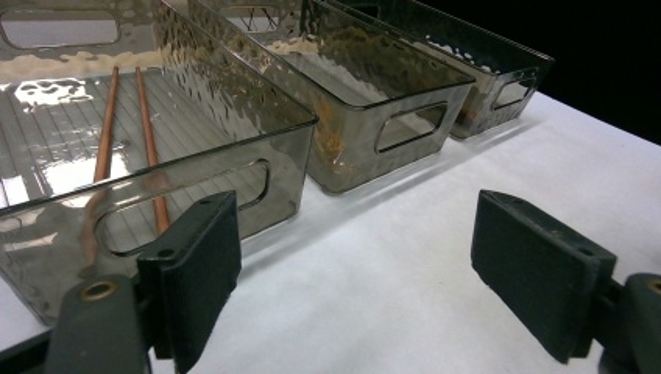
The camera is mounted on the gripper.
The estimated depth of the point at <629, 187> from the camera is 35.3 centimetres.
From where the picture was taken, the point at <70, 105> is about 28.8 centimetres away.
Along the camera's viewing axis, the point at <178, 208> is 21.9 centimetres out.
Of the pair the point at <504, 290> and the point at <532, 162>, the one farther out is the point at <532, 162>.
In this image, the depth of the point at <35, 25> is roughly 28.8 centimetres.
